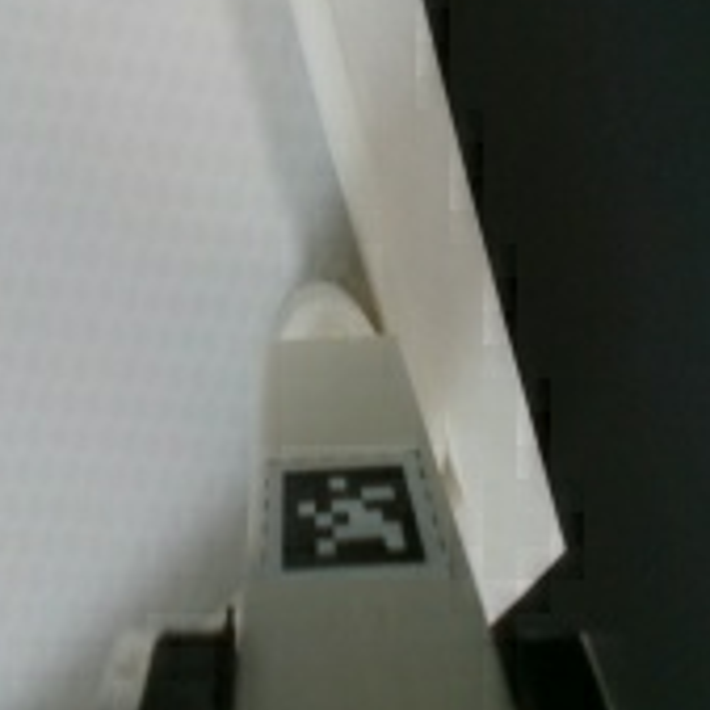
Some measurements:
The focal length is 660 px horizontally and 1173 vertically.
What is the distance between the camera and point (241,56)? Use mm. roughly 179 mm
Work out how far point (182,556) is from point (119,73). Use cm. roughly 7.8 cm
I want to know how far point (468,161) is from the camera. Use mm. roughly 191 mm
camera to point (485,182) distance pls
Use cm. roughly 19.2 cm
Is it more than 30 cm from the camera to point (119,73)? no
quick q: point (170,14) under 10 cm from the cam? no
